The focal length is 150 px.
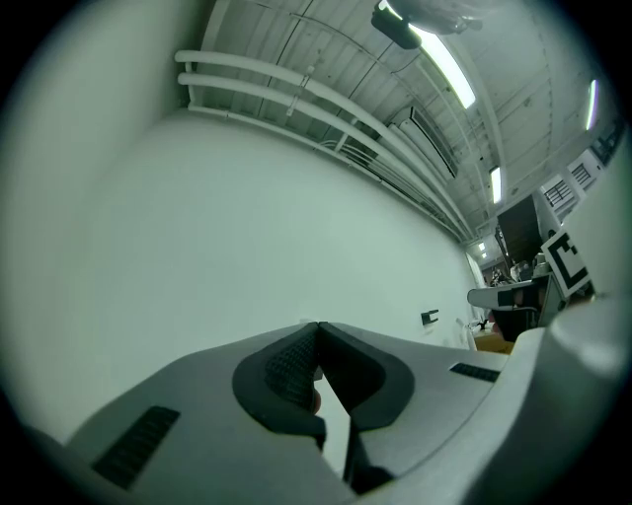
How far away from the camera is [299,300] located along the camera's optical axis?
0.629 meters

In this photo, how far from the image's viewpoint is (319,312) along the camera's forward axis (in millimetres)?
649

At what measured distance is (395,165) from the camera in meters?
1.403

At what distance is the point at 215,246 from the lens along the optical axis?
55.0 cm

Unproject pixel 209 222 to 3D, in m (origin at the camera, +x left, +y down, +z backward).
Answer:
(0.471, -0.128, -0.573)

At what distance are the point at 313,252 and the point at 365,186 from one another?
43.89 inches

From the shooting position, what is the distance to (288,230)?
2.493ft

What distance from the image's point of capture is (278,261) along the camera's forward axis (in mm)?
660

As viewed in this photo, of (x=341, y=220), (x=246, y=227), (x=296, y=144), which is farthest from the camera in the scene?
(x=296, y=144)

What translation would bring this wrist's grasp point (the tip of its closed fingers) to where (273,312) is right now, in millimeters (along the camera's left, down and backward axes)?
(180, 190, -445)

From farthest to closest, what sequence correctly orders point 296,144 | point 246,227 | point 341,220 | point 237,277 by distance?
point 296,144
point 341,220
point 246,227
point 237,277

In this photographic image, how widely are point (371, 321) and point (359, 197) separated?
1028 mm

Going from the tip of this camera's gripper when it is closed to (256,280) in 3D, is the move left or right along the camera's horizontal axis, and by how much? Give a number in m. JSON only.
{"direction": "left", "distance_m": 0.253}

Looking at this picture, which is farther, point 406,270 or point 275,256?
point 406,270

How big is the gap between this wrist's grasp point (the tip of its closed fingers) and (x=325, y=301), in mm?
607

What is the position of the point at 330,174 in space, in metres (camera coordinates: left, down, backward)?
(-0.122, -0.680, -1.220)

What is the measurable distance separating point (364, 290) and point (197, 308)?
2.681 ft

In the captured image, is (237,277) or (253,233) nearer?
(237,277)

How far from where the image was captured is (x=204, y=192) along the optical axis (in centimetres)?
61.0

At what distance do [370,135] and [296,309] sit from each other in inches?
75.44

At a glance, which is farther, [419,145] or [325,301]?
[419,145]

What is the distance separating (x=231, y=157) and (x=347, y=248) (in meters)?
0.942

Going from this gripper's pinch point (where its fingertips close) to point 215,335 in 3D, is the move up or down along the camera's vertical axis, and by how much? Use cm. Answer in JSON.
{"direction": "down", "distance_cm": 24.2}

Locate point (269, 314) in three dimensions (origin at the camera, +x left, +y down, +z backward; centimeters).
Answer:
(18.5, 24.8, -54.5)

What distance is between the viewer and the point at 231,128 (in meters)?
0.898

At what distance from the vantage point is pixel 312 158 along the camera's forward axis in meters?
1.210

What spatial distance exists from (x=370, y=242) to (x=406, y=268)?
45.4 centimetres
